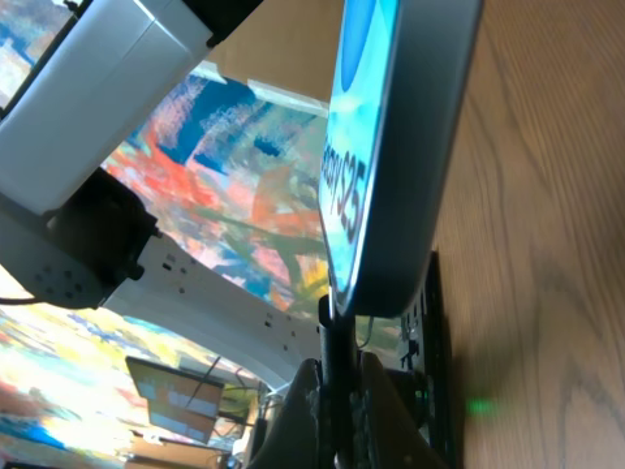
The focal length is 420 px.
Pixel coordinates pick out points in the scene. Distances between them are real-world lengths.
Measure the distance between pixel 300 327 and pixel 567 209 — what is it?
0.844 ft

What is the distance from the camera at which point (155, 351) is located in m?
1.957

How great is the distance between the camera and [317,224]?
44.55 inches

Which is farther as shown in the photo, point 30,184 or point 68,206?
point 68,206

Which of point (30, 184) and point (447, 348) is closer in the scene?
point (30, 184)

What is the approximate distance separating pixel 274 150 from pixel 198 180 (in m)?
0.229

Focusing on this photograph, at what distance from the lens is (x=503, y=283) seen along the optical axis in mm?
410

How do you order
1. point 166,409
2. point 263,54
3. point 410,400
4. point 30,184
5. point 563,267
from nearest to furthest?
point 30,184
point 563,267
point 410,400
point 263,54
point 166,409

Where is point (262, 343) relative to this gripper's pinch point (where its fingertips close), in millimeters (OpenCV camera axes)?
(-46, 59, 269)

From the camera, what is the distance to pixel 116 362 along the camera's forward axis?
2129 millimetres

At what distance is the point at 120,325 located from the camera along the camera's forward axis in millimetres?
1811

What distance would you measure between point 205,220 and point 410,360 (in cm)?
81.9

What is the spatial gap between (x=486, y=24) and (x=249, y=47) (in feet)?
1.324

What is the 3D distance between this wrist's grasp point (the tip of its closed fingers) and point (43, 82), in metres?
0.229

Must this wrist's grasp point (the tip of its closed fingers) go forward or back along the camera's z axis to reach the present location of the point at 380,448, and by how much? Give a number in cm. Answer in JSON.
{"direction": "back", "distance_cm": 3.5}

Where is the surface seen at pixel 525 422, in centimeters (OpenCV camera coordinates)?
(17.1, 15.1, 33.1)

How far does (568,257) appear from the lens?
1.088 ft

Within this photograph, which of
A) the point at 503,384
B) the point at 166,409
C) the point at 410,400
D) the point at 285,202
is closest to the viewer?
the point at 503,384

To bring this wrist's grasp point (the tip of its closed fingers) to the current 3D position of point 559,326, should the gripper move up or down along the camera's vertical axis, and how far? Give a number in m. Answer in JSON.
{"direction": "down", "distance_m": 0.038}

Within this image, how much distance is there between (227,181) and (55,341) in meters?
1.550

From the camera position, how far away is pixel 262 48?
765 mm

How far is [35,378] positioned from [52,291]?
2689mm

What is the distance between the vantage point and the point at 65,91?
0.230 meters

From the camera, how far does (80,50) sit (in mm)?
216

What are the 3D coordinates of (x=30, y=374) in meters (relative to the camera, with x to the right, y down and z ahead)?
(-1.579, 0.786, 2.409)

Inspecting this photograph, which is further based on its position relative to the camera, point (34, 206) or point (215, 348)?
point (215, 348)

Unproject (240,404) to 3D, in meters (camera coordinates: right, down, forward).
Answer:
(-0.338, 0.800, 2.001)
